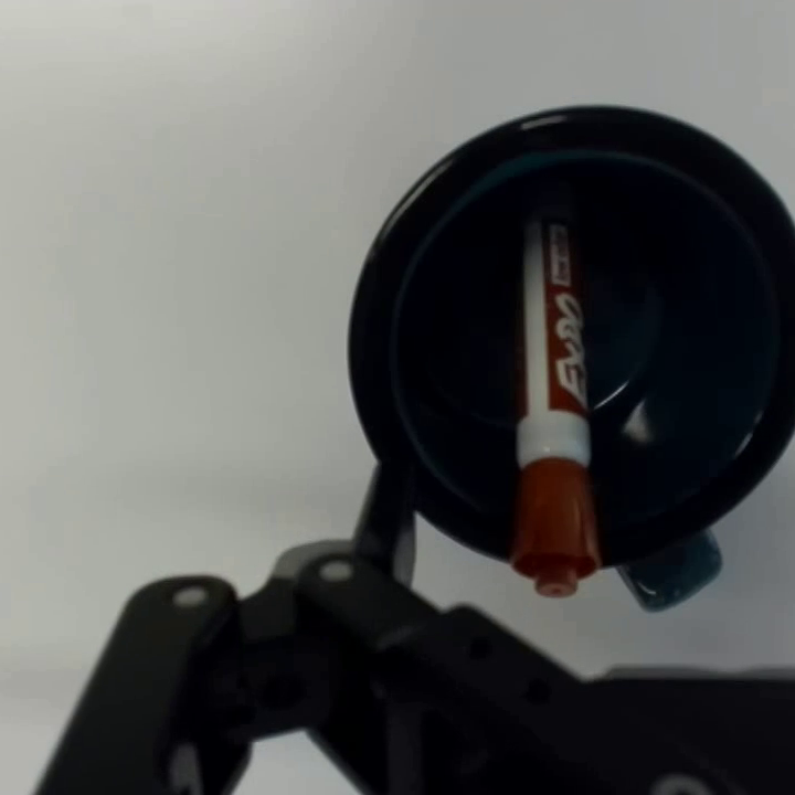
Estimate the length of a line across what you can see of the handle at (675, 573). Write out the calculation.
Actual size: about 2.5 cm
Endpoints: (632, 593), (721, 554)
Apparent size = sqrt((721 - 632)^2 + (593 - 554)^2) = 97 px
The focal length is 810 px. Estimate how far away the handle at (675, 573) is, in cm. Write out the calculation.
Depth = focal length * actual size / apparent size = 810 * 2.5 / 97 = 20.9 cm
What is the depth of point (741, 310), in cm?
19.5
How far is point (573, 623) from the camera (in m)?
0.29
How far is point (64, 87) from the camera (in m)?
0.23
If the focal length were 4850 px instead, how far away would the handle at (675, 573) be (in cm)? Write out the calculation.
Depth = focal length * actual size / apparent size = 4850 * 2.5 / 97 = 125.0 cm
